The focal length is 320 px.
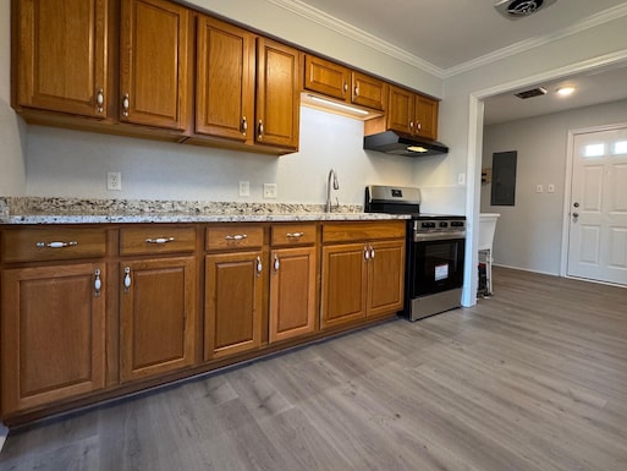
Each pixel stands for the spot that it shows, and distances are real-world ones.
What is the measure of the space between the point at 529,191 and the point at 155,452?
5548 mm

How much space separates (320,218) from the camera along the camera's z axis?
2.20 meters

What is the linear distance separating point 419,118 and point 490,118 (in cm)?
256

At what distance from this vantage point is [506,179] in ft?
16.8

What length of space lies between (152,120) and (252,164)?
789mm

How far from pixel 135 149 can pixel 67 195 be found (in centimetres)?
44

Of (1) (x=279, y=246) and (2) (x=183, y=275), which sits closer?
(2) (x=183, y=275)

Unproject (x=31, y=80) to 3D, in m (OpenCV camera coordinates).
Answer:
(-1.33, -0.74, 1.56)

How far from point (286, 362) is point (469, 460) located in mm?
1128

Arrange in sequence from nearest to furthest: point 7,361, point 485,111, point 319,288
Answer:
point 7,361 < point 319,288 < point 485,111

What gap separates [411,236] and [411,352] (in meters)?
0.98

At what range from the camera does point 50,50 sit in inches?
62.5

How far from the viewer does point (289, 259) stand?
83.1 inches

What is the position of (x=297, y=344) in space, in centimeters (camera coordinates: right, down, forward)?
(-10, 74, 230)

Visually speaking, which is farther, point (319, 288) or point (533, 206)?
point (533, 206)

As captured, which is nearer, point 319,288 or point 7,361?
point 7,361

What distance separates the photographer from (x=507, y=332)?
2.53 meters

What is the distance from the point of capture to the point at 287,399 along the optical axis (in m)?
1.71

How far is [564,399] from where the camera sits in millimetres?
1658

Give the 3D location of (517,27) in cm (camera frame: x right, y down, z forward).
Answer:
(163, -166, 233)

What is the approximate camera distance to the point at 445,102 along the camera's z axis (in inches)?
127

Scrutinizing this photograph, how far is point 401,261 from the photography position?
2741mm

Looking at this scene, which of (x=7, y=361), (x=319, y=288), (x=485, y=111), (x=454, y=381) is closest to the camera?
(x=7, y=361)
